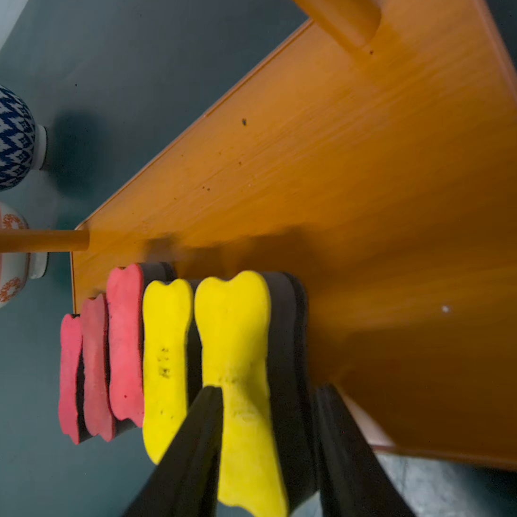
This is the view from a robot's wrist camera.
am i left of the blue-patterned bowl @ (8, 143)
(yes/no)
No
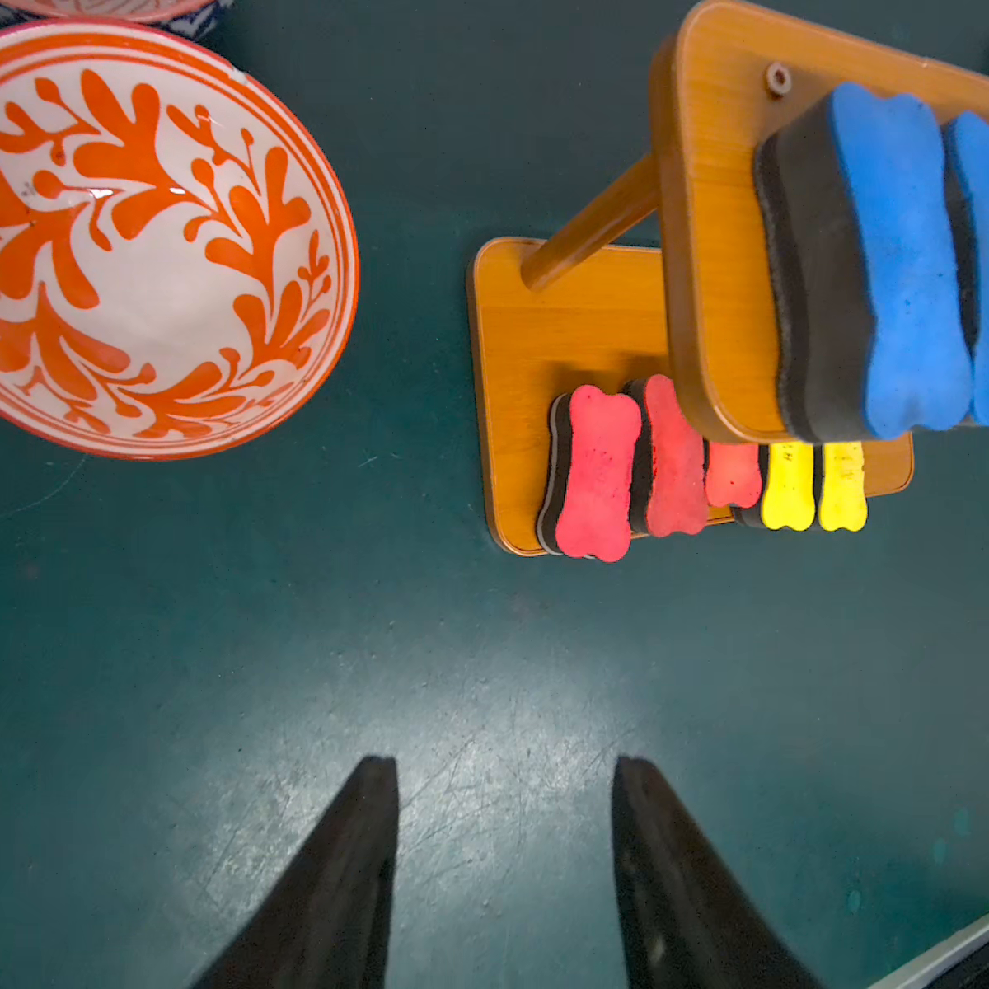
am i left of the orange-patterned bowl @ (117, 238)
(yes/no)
No
